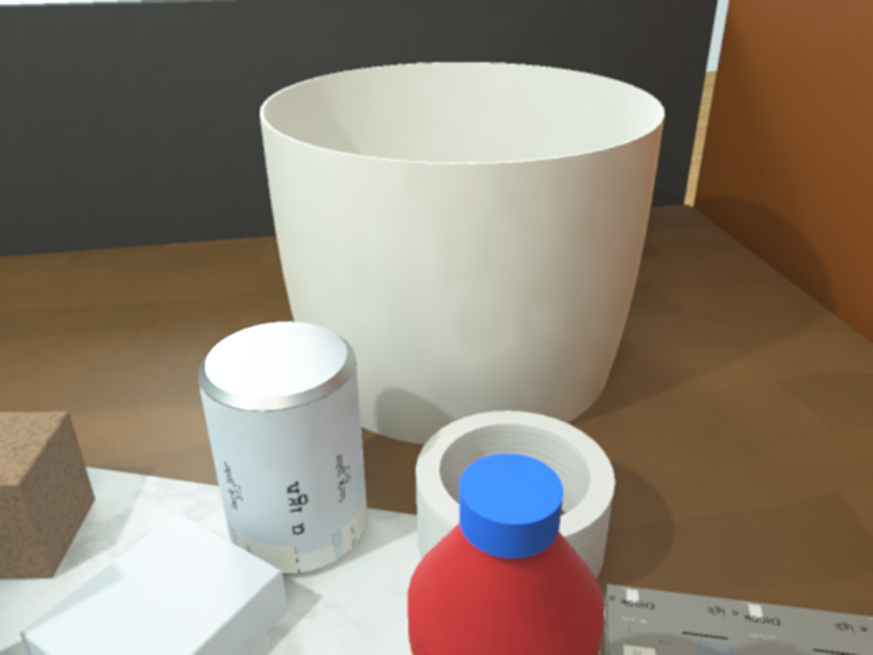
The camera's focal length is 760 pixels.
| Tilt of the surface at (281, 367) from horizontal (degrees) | 0 |
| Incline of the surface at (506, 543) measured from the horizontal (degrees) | 90 |
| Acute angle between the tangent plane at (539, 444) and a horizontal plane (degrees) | 90 |
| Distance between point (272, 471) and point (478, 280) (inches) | 5.7 |
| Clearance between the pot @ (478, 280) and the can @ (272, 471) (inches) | 1.7 |
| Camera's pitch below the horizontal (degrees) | 30 |
